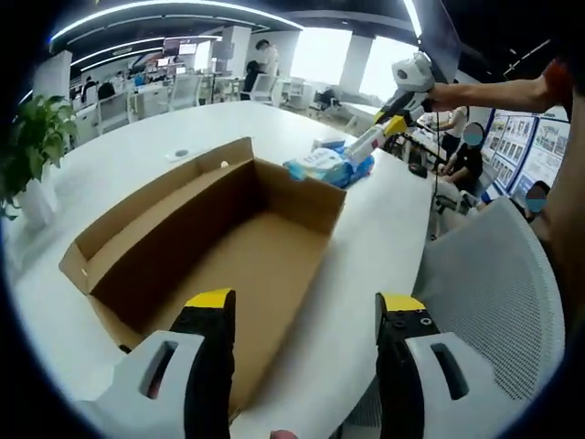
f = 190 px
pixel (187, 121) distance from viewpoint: 64.3 cm
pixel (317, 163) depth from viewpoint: 36.8 cm
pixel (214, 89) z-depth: 308.4 cm
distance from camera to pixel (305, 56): 406.0 cm
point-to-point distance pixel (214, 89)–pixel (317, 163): 405.4 cm
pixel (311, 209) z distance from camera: 29.2 cm
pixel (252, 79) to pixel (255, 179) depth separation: 216.0 cm
